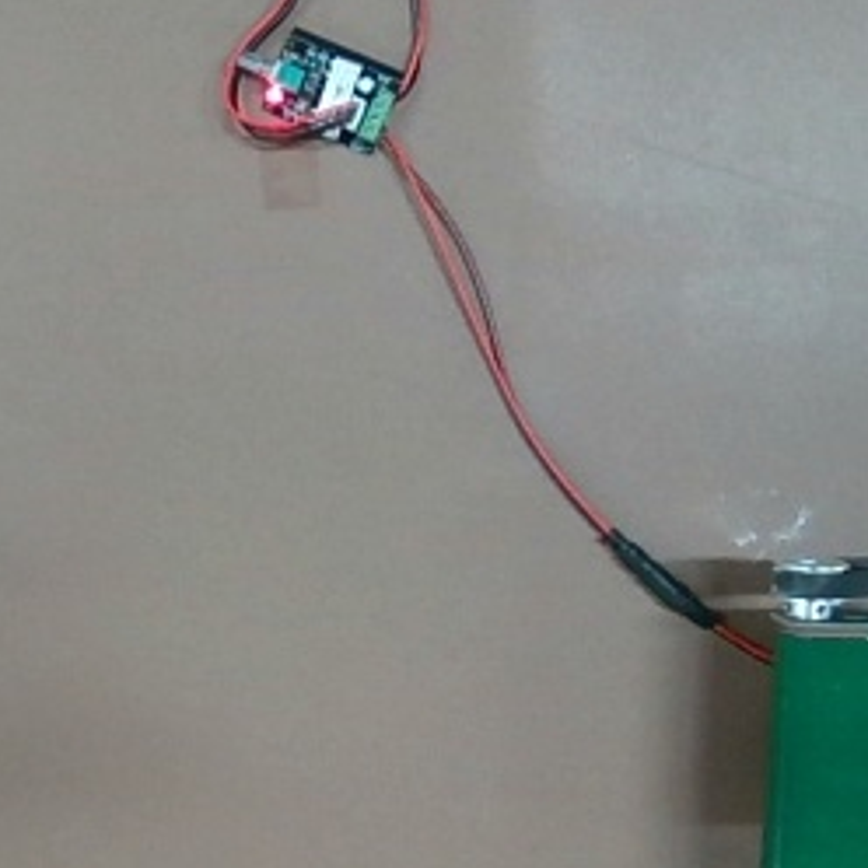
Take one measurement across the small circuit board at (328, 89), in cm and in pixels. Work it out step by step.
Actual size ≈ 4.9 cm
Edge pixels: (274, 65), (385, 116)
Apparent size = √((385 - 274)² + (116 - 65)²) = 122 px
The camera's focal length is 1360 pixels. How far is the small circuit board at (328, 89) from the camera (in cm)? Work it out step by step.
Distance = focal length · actual size / apparent size = 1360 · 4.9 / 122 = 54.6 cm
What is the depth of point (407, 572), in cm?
58.0
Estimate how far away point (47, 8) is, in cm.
54.9
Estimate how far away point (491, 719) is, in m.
0.589
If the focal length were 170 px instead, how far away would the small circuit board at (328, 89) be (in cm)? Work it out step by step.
Distance = focal length · actual size / apparent size = 170 · 4.9 / 122 = 6.8 cm
